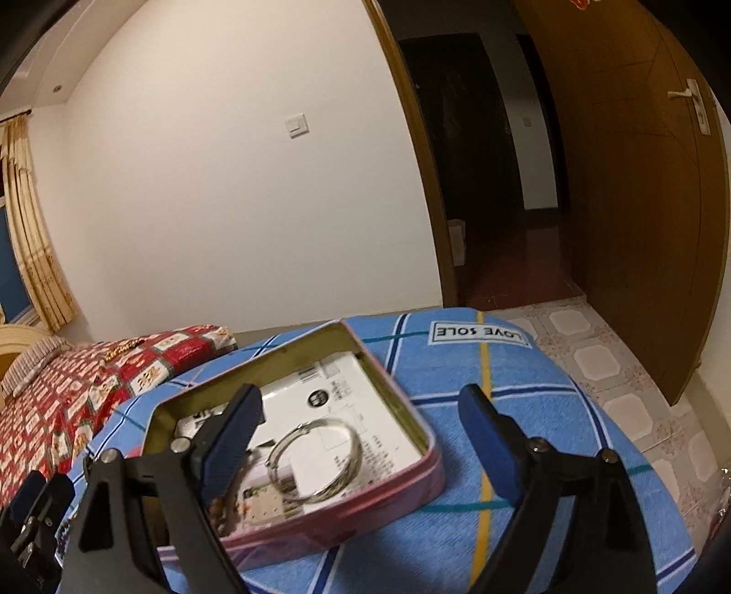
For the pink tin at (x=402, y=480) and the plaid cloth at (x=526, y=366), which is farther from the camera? The plaid cloth is further away.
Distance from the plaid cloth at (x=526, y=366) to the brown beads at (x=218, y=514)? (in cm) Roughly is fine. Best guess: 26 centimetres.
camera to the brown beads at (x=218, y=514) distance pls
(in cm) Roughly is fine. The camera is 14 centimetres from the brown beads at (x=218, y=514).
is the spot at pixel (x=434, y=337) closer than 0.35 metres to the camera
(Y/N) Y
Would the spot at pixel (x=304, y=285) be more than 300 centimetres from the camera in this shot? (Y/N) N
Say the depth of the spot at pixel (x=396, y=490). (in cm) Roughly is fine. Around 11 centimetres.
